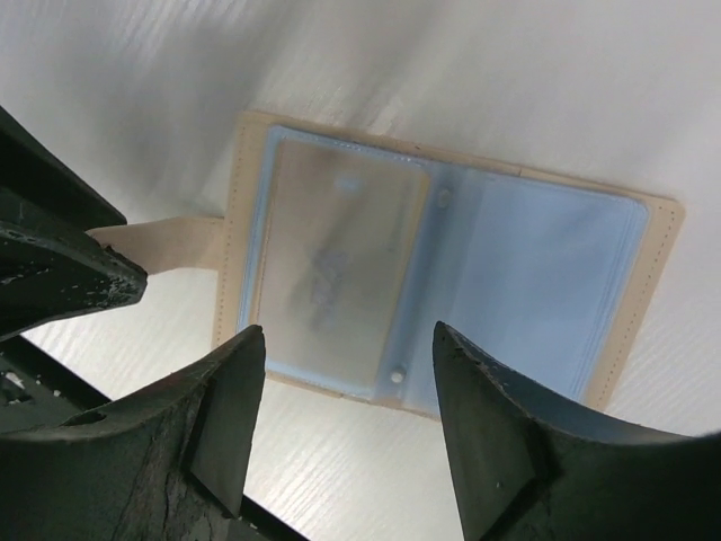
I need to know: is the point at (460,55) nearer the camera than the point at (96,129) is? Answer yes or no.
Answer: yes
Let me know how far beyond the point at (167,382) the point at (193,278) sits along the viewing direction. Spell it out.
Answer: three inches
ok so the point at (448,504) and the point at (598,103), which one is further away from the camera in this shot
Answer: the point at (448,504)
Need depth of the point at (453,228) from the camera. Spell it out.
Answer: six inches
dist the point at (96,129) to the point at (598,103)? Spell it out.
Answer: seven inches
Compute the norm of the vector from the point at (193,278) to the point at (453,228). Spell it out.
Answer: four inches
